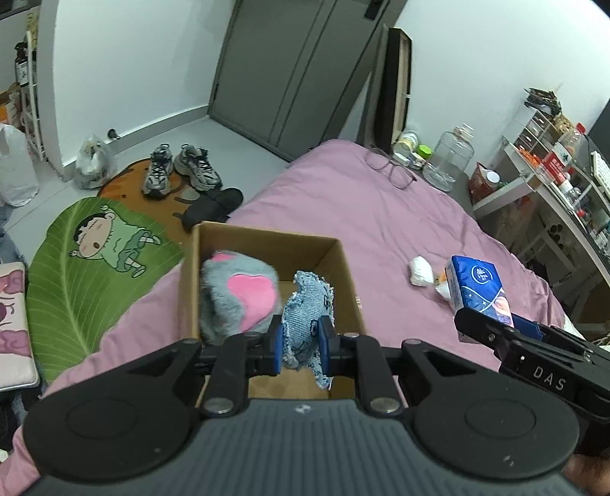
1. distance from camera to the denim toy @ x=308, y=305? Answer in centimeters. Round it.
~15 cm
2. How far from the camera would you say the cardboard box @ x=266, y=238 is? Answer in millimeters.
~292 mm
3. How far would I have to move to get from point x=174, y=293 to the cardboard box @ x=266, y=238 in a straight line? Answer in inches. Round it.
~5 in
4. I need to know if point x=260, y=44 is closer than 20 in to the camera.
no
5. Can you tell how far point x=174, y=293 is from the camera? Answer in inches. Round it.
~12 in
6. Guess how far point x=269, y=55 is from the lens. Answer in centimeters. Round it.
~114 cm
